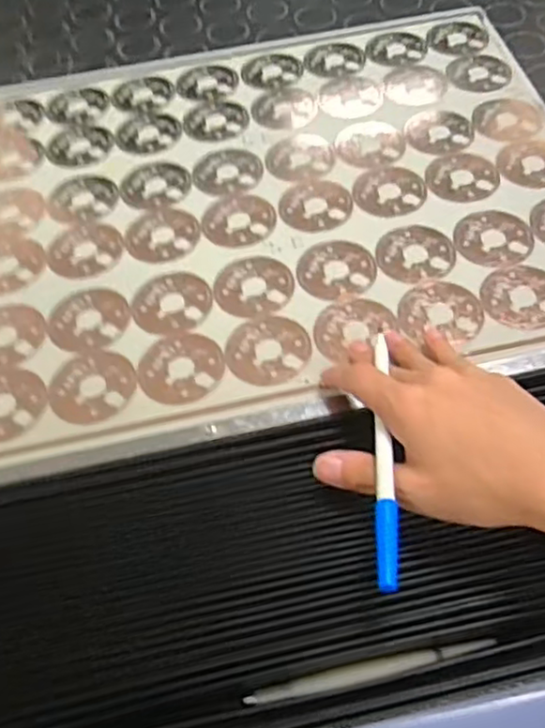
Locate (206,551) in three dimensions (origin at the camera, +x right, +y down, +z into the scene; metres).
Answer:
(-0.038, 0.110, 0.383)

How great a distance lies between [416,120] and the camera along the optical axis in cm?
57.3

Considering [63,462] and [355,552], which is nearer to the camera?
[355,552]

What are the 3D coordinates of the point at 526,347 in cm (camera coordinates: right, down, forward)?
(16.9, -1.0, 43.3)

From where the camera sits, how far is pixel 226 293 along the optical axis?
1.604ft

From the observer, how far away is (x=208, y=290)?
19.35 inches

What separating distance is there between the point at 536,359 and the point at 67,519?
31.0cm

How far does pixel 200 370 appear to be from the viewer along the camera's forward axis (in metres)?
0.452

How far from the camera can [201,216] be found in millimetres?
538

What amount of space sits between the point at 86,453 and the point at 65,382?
0.060 metres

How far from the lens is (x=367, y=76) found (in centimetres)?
62.5

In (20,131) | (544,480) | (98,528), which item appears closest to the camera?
(544,480)

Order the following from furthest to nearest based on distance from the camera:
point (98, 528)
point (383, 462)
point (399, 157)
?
point (399, 157), point (98, 528), point (383, 462)

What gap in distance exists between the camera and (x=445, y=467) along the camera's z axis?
328mm

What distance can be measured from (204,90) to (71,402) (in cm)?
34.0

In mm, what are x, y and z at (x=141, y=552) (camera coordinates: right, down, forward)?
(-76, 110, 383)

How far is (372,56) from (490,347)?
0.348 m

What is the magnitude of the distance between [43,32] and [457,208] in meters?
0.475

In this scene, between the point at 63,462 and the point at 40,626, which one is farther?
the point at 63,462

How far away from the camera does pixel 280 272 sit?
0.495 meters

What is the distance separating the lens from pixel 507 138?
0.556 meters

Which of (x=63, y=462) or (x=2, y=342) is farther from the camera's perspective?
(x=2, y=342)
